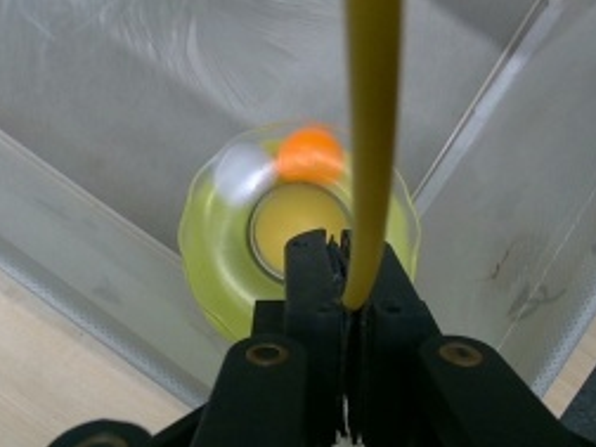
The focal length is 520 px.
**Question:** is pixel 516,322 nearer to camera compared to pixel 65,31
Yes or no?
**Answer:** yes

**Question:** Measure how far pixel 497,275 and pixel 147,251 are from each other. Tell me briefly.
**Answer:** The straight-line distance between pixel 497,275 and pixel 147,251 is 20.6 cm.

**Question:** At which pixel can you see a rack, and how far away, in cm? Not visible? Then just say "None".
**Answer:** None

